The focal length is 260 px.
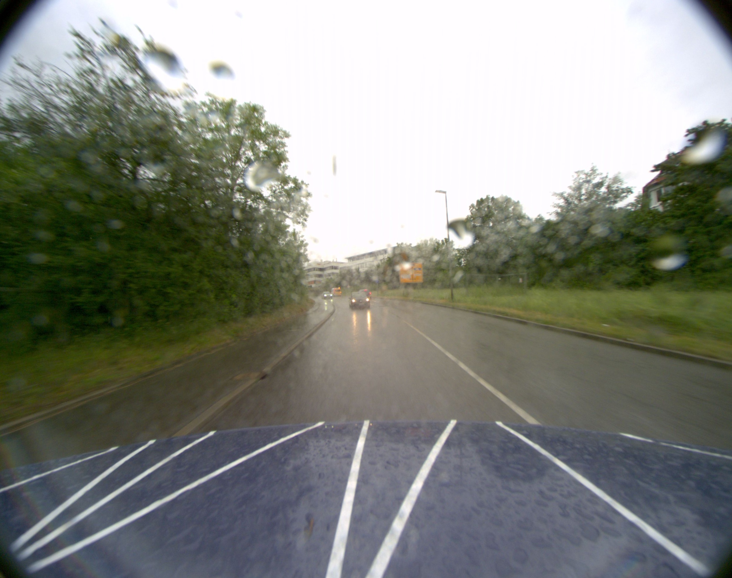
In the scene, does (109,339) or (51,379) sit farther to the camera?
(109,339)

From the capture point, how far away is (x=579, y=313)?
8809 millimetres

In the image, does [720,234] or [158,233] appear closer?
[158,233]

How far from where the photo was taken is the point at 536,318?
967 cm

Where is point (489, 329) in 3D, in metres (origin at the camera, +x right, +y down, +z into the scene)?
(4.35, 1.35, 9.17)

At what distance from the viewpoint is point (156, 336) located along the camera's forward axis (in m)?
7.56

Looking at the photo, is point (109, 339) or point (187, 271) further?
point (187, 271)

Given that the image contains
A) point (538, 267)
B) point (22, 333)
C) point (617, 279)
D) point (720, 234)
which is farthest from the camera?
point (538, 267)

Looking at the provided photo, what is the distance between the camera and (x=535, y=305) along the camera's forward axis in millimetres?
11087

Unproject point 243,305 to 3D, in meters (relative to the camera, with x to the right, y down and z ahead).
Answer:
(-5.27, 0.57, 10.93)

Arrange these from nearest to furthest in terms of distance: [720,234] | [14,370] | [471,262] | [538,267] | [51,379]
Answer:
1. [51,379]
2. [14,370]
3. [720,234]
4. [538,267]
5. [471,262]

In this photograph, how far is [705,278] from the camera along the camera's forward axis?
14346 millimetres

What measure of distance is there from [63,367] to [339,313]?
1526 cm

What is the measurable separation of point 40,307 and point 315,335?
25.9 feet

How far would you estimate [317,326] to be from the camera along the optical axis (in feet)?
39.4

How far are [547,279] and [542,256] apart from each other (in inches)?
109

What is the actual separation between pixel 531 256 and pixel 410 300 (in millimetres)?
14426

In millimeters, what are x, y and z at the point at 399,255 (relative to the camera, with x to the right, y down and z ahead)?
(6593, -7547, 53352)

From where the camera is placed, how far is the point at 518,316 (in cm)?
1004

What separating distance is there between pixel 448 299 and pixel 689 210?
15.1m

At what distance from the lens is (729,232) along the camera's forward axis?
1429 centimetres

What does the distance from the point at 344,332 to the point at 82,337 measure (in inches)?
317

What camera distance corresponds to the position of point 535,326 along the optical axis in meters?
8.41
